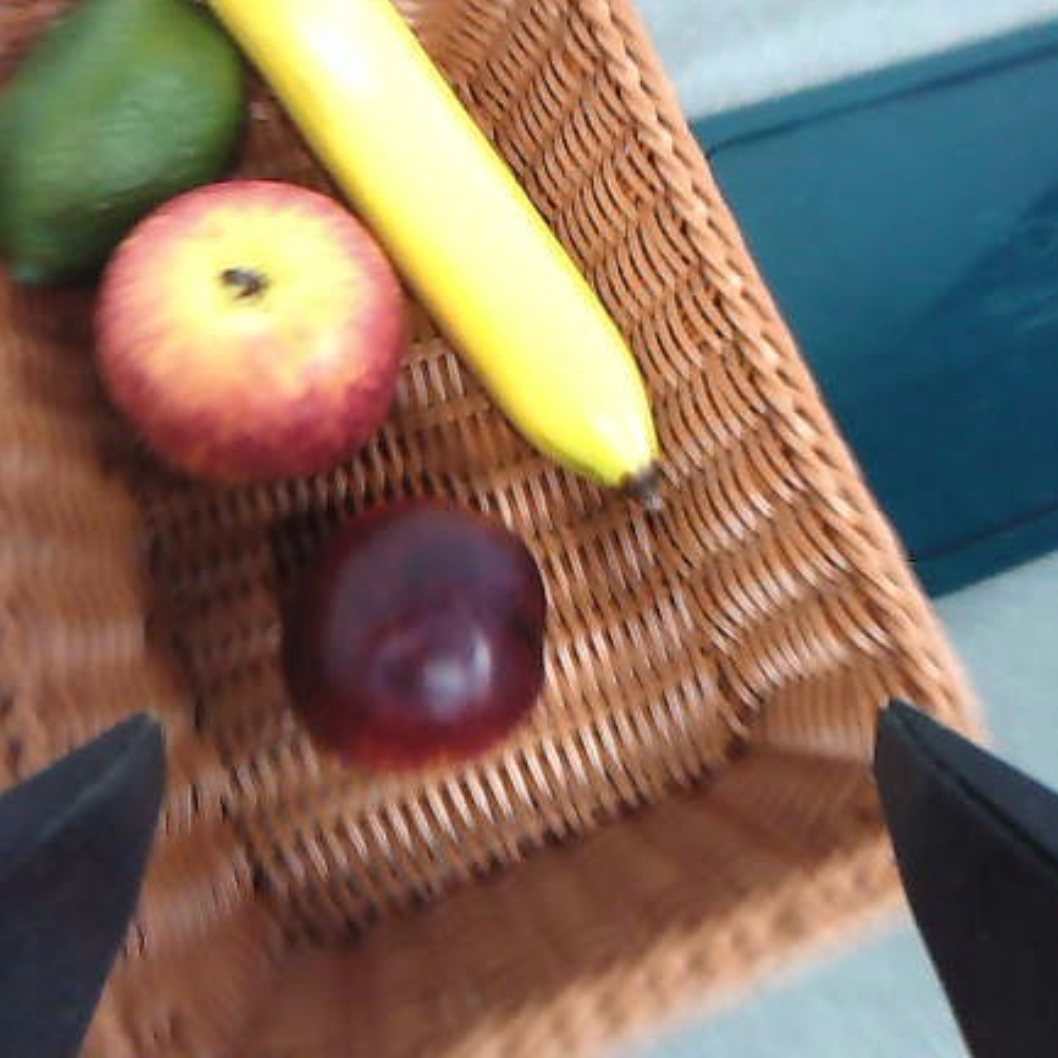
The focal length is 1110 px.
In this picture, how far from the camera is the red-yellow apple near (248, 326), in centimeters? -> Looks like 23.9cm.
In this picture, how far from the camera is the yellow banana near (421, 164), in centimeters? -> Looks like 28.1cm.
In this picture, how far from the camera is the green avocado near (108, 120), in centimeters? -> Looks like 26.7cm.
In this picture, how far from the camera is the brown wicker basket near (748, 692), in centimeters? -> Looks like 29.0cm.
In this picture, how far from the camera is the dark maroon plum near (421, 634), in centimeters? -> Looks like 22.9cm.
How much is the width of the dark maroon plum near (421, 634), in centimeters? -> 5.8cm or so.
